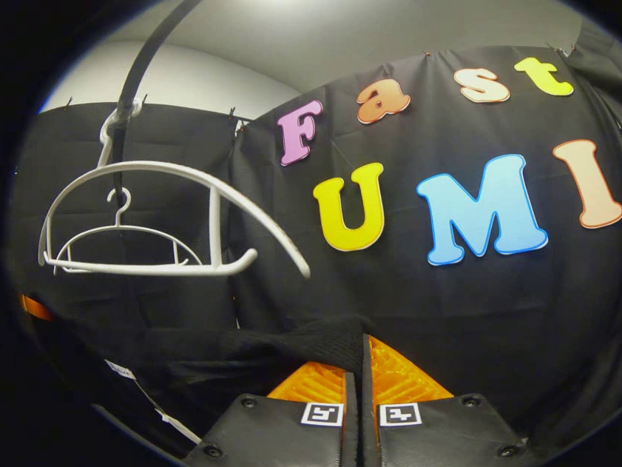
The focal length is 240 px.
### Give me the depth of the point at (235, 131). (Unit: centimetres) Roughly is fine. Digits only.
147

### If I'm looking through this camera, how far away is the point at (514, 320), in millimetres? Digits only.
463

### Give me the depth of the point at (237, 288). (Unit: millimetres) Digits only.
1173

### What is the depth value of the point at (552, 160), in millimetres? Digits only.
394

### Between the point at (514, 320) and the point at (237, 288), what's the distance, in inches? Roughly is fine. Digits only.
48

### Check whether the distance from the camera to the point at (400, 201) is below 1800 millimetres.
yes

